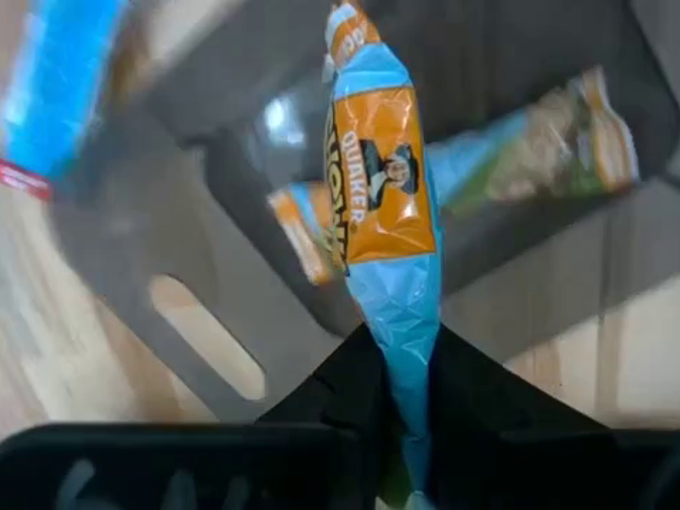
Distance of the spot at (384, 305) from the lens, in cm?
about 8.0 cm
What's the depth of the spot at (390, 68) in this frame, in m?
about 0.080 m
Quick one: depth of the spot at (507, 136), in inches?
about 6.7 in
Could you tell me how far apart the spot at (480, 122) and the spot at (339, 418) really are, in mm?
about 156 mm
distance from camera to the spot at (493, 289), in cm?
about 21.1 cm
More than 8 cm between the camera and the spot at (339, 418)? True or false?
false
